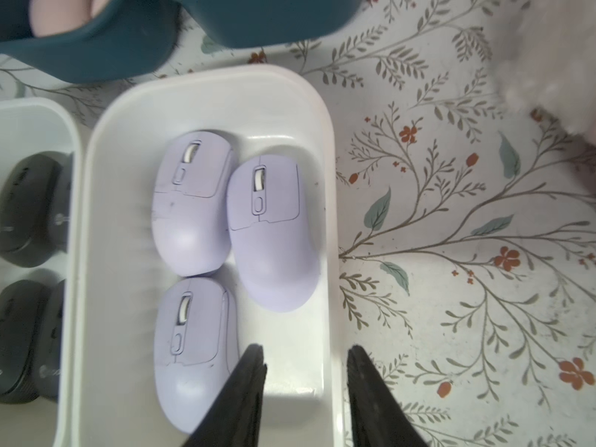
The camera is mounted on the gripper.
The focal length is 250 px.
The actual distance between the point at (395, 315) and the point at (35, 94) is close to 42 cm.
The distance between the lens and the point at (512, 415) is 16 cm.
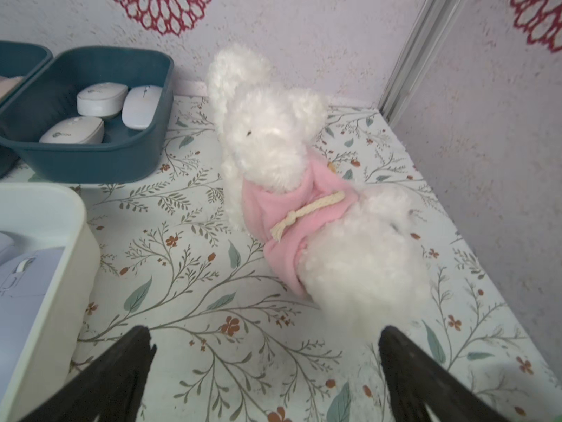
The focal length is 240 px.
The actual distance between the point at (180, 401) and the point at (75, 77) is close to 45 cm.
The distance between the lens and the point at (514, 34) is 33 cm.
